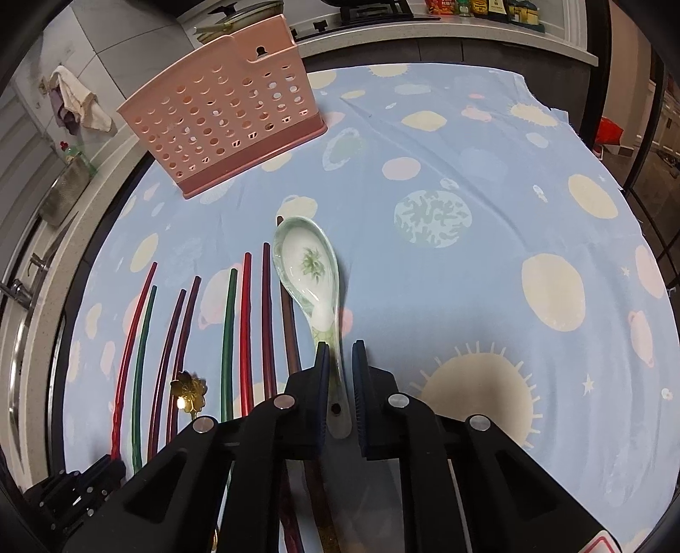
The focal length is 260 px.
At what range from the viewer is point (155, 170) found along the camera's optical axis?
0.358 m

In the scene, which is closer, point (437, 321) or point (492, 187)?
point (437, 321)

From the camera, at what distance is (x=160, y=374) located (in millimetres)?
155

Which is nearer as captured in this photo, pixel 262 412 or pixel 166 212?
pixel 262 412

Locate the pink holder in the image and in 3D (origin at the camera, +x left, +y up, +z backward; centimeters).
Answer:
(221,123), at (11.8, 15.9, -20.3)

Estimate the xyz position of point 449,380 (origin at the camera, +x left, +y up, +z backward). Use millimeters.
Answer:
(-52, -45, -113)

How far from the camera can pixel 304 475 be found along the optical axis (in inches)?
4.17

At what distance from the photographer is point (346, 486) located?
0.099 m

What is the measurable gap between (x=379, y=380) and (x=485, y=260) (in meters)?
0.098

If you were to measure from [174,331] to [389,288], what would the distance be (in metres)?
0.158

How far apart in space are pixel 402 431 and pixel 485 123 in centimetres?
27.5

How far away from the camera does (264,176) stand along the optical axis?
9.06 inches

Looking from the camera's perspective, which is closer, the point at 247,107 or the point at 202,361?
the point at 202,361

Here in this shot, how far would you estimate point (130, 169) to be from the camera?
1.286 ft

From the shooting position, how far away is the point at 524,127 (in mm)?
187

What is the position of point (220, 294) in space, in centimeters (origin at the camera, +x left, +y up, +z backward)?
(8.6, -0.6, -17.3)

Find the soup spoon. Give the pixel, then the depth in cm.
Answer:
(310, 272), 15.4 cm

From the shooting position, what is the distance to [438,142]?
19.6 centimetres
